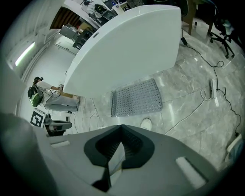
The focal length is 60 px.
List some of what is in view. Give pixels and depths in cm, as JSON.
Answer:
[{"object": "mat", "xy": [136, 97], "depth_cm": 64.4}]

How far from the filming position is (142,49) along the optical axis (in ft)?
1.042

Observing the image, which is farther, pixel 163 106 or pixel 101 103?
pixel 101 103

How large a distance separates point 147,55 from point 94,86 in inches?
25.33

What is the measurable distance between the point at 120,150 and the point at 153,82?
39.33 inches

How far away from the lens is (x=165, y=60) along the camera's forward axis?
1.327 ft

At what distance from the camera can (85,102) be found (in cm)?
122.0

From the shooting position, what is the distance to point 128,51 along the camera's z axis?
32.8 centimetres

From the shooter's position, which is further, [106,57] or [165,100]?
[165,100]

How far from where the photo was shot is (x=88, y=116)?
3.496 feet

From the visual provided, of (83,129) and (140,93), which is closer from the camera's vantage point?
(140,93)

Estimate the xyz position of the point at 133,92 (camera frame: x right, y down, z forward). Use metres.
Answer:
(0.131, -0.052, 0.674)

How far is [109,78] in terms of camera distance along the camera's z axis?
581 mm

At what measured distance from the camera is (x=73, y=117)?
5.040 ft

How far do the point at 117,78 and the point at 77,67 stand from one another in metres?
0.391

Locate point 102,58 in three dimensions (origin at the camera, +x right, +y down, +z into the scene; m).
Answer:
(-0.139, -0.272, 0.350)

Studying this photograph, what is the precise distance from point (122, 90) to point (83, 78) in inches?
18.57

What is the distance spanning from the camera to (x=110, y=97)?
85.7 centimetres
